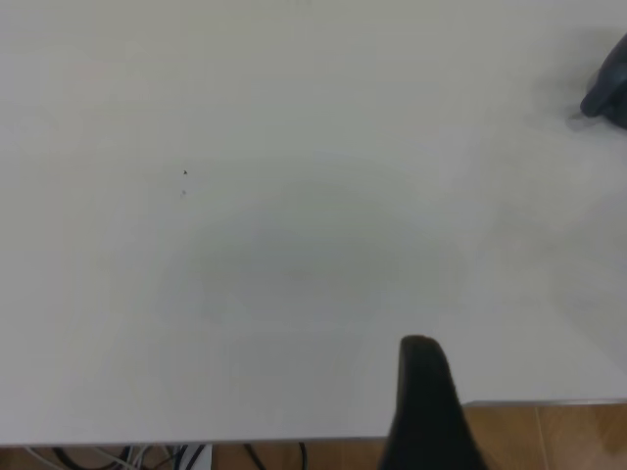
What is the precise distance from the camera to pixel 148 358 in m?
0.483

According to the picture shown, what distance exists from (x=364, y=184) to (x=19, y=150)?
0.324 m

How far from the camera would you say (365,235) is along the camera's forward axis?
1.747 ft

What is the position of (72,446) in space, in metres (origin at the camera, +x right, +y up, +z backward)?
(-0.187, -0.154, -0.456)

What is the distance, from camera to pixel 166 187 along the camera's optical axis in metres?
0.551

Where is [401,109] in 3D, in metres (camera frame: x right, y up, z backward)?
(0.080, 0.131, -0.592)

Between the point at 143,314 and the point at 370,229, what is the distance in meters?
0.208

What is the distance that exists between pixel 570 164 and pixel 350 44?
0.250 metres

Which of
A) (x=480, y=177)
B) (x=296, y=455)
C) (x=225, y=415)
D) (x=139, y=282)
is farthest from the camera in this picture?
(x=296, y=455)

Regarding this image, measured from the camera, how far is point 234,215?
0.540 metres

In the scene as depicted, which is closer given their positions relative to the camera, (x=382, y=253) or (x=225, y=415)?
(x=225, y=415)

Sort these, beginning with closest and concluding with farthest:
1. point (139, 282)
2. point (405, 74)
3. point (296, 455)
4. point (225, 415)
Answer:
point (225, 415), point (139, 282), point (405, 74), point (296, 455)

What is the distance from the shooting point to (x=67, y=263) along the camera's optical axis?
20.37 inches

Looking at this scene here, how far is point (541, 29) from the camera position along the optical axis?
0.638 m

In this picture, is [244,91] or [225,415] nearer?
[225,415]

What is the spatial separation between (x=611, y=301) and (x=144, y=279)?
0.395 metres

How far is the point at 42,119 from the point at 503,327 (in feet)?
1.525

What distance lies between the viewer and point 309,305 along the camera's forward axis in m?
0.504

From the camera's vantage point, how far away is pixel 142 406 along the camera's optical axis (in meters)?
0.467

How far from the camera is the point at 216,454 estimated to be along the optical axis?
1.656 meters

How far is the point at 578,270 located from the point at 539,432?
115.7cm

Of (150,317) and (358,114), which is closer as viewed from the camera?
(150,317)

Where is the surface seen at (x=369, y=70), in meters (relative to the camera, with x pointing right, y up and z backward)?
(0.050, 0.175, -0.612)
